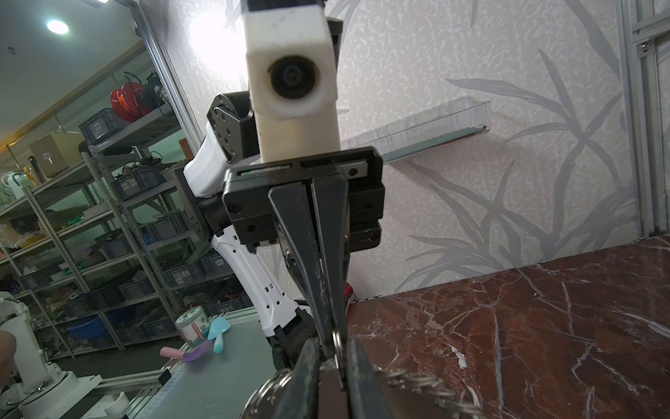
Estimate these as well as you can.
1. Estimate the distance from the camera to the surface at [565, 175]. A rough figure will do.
0.59 m.
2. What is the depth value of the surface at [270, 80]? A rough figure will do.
0.10 m.
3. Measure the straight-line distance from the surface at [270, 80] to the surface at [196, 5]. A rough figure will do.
0.79 m.
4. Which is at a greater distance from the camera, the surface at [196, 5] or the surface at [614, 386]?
The surface at [196, 5].
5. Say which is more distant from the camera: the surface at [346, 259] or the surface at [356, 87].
The surface at [356, 87].
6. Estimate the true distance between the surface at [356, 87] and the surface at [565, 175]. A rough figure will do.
0.54 m.
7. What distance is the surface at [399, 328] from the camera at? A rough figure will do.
0.55 m.
